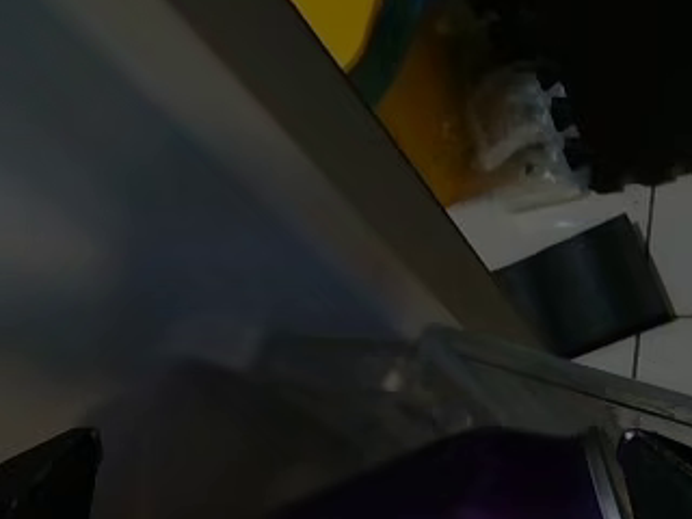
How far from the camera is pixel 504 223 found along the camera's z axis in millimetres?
949

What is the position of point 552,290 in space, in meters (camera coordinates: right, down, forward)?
(0.209, 0.033, 0.892)

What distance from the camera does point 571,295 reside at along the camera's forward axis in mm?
883

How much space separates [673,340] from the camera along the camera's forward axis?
84.0 cm

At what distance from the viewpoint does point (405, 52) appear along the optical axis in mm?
932

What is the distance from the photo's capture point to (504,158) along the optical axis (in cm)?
98.7

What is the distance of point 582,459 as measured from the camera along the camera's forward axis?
0.357 ft

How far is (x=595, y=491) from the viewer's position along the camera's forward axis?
108 mm

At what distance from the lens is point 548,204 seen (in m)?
0.937

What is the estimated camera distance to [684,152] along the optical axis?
3.023ft

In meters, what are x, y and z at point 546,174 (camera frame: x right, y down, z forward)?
(0.215, -0.090, 0.963)
